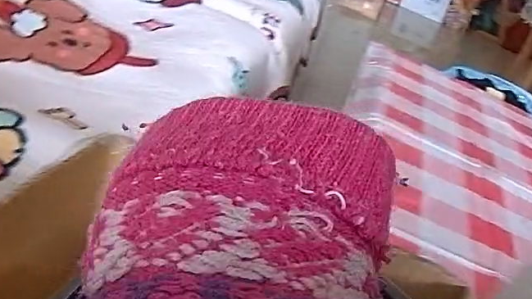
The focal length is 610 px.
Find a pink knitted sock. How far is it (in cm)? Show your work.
Pixel: (239, 237)
Edges: (83, 266), (378, 294)
Span in pixels = sqrt((378 - 83)**2 + (294 - 266)**2) = 296 px
True span ~ 5.9 cm
Depth = focal length * true span / span in pixels = 610 * 5.9 / 296 = 12.2 cm
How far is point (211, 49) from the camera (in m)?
0.956
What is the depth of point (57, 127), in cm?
63.7
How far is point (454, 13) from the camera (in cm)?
397.3
